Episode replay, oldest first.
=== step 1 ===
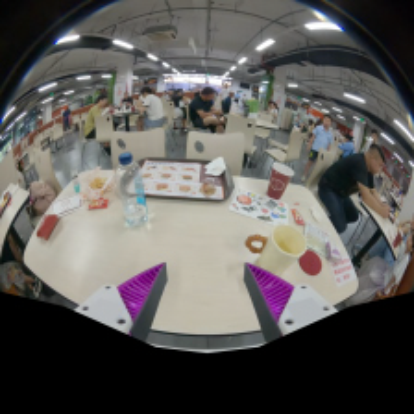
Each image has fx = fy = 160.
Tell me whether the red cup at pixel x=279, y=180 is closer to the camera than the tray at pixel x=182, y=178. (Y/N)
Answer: Y.
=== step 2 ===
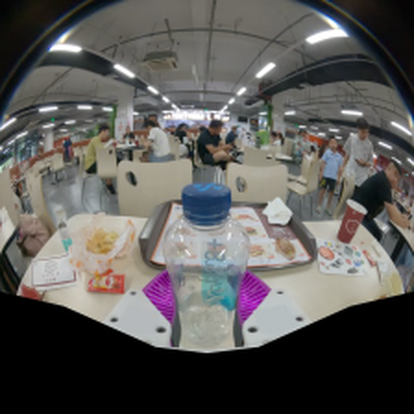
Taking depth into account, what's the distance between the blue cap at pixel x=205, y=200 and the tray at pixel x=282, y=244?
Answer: Just about 34.9 cm.
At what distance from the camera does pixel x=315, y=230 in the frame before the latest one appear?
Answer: Approximately 47.5 cm.
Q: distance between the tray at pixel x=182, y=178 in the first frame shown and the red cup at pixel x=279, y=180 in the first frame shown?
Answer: Approximately 37.1 cm.
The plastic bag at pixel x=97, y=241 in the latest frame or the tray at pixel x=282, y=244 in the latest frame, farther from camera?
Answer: The tray.
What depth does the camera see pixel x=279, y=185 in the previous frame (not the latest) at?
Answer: Pixel x=279, y=185 in the previous frame (not the latest) sits about 54.6 cm away.
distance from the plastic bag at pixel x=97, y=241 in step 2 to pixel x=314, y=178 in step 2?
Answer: About 209.6 cm.
